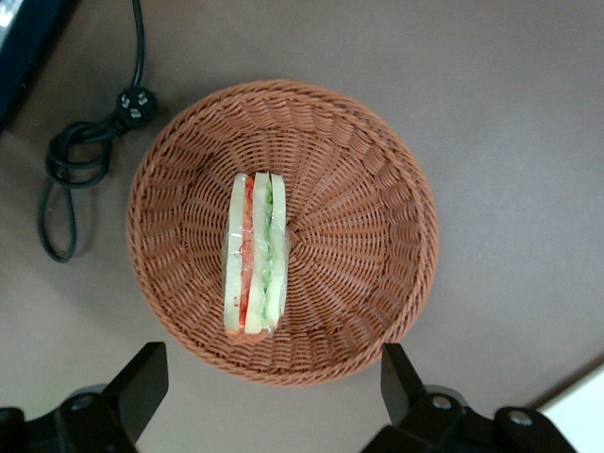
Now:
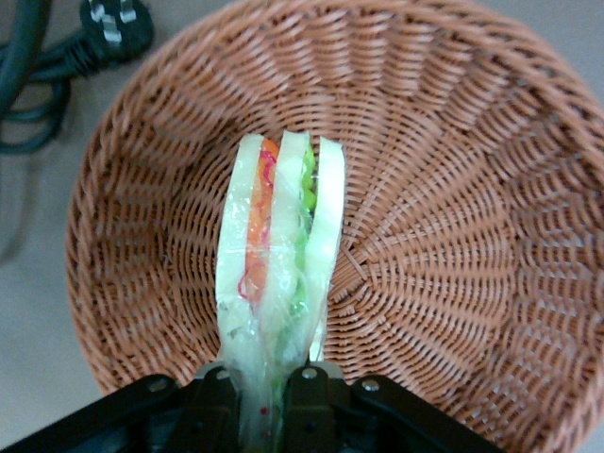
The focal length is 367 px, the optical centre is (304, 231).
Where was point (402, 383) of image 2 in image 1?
[330, 300]
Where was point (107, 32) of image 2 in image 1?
[132, 113]
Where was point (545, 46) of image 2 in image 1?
[366, 109]
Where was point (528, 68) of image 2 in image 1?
[357, 121]
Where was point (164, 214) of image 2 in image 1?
[178, 214]
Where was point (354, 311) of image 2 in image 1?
[296, 260]
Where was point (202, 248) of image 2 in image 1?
[203, 232]
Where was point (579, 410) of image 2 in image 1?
[411, 297]
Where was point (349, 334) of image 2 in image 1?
[295, 273]
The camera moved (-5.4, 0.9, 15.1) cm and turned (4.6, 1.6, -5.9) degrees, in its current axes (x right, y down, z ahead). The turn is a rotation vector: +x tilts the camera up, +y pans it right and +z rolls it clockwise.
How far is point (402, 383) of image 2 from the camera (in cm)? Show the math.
Match in image 1: (330, 300)
Lens distortion: small
Corrected for the turn = (330, 300) rotated by (-4.6, -1.6, 5.9) degrees = (311, 333)
Shift in x = 311 - 402 = -91 px
Pixels from centre = 311 - 304 = 7 px
Depth = (focal length * move right - pixels from centre * move ahead) / shift = (367 * (-5.4) - 7 * 15.1) / (-91) = (-1981.8 - 105.7) / (-91) = -2087.5 / (-91) = 22.9 cm
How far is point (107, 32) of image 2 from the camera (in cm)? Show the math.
Match in image 1: (132, 113)
Lens distortion: small
Corrected for the turn = (132, 113) rotated by (-4.6, -1.6, 5.9) degrees = (135, 126)
Shift in y = 126 - 32 = 94 px
Pixels from centre = 126 - 231 = -105 px
Depth = (focal length * move down - pixels from centre * move ahead) / shift = (367 * 0.9 - (-105) * 15.1) / 94 = (330.3 - (-1585.5)) / 94 = 1915.8 / 94 = 20.4 cm
